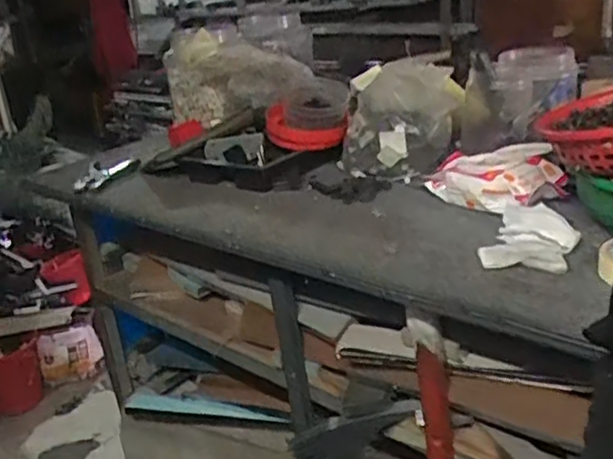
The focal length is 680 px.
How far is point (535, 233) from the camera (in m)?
0.756
